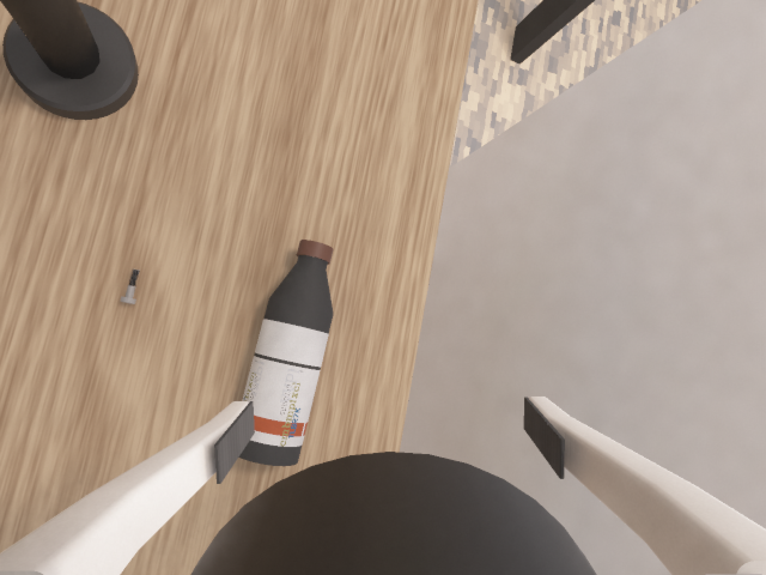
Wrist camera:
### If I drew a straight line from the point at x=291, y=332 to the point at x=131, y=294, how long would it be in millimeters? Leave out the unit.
134

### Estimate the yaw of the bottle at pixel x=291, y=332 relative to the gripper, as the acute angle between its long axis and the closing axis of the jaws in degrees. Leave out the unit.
76

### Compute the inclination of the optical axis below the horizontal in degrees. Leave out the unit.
70

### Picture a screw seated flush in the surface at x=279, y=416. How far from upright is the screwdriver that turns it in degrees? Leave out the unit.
0

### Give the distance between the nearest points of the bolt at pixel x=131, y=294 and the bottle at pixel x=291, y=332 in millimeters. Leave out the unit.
102

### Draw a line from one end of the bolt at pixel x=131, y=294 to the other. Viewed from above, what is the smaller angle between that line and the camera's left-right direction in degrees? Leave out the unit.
79

